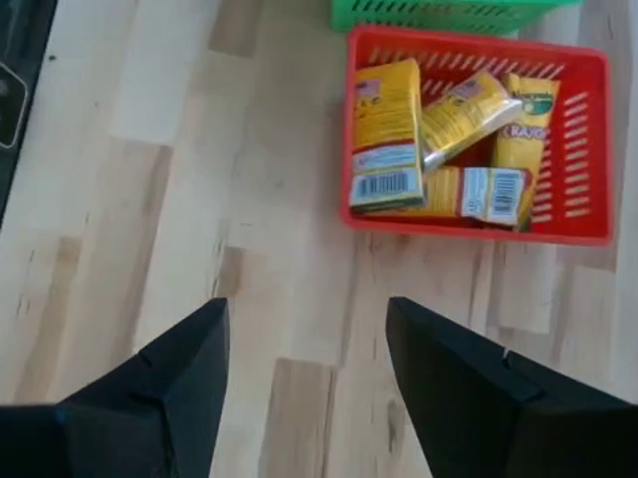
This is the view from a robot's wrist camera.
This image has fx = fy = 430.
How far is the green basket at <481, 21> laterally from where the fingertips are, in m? Approximately 0.116 m right.
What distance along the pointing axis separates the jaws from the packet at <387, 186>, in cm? About 11.6 cm.
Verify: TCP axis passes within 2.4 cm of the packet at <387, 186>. No.
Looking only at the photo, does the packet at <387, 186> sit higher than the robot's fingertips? Yes.
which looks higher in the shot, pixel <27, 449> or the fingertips In the shot, the fingertips appear higher than pixel <27, 449>.
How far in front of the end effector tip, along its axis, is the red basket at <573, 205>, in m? About 0.148 m along the axis.
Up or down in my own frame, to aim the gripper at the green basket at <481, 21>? Move up.
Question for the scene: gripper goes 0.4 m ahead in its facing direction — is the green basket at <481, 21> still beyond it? No.
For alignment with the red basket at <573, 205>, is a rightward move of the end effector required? Yes.
